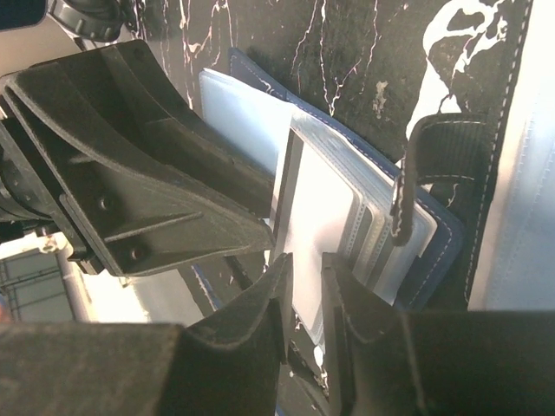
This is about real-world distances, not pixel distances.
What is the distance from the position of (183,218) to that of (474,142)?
0.415 feet

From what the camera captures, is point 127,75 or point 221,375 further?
point 127,75

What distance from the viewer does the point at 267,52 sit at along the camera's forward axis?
7.34 inches

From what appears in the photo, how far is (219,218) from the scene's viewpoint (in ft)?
0.568

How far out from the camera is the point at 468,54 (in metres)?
0.101

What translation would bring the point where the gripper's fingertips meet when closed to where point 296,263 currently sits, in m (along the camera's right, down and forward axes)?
(-0.003, 0.005, 0.028)

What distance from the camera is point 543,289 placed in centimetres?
9.0

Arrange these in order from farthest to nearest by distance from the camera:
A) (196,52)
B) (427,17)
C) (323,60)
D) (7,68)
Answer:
(196,52), (7,68), (323,60), (427,17)

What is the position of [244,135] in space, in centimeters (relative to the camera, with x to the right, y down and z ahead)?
(-1.6, -3.6, 18.9)

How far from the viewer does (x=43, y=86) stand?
0.517 ft

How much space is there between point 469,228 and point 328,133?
0.209ft

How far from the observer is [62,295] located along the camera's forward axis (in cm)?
248.9

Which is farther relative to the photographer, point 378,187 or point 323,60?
point 323,60

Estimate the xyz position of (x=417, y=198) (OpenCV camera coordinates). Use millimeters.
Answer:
(46, -3, 119)

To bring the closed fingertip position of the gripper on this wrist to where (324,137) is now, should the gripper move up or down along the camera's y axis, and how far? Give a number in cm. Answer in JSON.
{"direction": "up", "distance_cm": 4.8}

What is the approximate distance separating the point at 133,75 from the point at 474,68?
0.156m

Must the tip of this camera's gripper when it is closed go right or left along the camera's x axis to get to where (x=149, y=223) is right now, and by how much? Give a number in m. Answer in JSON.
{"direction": "left", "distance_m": 0.072}

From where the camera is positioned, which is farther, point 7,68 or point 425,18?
point 7,68

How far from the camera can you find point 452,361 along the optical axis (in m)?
0.030

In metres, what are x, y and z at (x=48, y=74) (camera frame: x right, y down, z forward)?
(-0.092, -0.054, 0.161)

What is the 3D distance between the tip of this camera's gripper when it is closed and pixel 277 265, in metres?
0.027

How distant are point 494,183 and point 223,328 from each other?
83 mm

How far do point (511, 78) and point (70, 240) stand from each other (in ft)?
0.659

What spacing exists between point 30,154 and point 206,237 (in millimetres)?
84

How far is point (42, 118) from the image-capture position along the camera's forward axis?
0.510 ft

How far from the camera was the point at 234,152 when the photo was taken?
0.197 m

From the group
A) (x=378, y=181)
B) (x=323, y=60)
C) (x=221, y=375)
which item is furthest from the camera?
(x=323, y=60)
